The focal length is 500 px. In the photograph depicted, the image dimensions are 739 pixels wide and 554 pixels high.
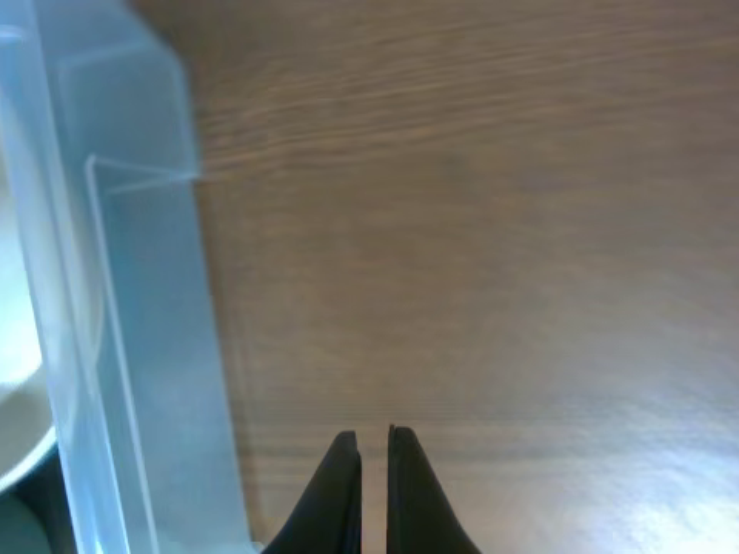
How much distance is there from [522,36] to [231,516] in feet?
0.977

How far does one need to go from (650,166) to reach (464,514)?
198mm

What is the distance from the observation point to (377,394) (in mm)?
265

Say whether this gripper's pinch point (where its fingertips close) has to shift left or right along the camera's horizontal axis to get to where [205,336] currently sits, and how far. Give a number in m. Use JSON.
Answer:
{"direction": "left", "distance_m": 0.089}

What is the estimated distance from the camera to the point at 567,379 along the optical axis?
25.1 centimetres

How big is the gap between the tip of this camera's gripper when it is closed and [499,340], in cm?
17.3

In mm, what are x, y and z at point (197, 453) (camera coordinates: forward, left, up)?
(278, 96, -99)

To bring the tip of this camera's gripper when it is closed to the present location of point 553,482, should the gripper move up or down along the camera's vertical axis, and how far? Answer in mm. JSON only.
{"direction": "down", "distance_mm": 70}

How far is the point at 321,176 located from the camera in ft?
0.863

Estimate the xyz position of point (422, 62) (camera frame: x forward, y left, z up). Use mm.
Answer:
(253, -27, 109)

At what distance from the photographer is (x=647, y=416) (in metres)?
0.247

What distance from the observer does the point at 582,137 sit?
0.244 meters

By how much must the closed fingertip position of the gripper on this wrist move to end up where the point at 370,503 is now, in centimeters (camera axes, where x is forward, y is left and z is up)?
(17.4, -0.2, -8.8)

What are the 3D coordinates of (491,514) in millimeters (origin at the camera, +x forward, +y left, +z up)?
(260, -64, -124)

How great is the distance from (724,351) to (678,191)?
80 millimetres

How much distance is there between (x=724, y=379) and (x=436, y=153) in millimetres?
177

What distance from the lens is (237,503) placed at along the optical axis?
279 millimetres

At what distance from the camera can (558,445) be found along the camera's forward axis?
253 millimetres

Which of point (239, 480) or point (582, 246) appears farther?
point (239, 480)

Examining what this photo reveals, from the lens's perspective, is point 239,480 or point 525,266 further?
point 239,480

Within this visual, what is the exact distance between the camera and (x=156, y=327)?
0.274 meters

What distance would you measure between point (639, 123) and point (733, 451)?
0.165 m

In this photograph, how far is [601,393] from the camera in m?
0.249

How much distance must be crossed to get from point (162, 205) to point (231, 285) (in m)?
0.058
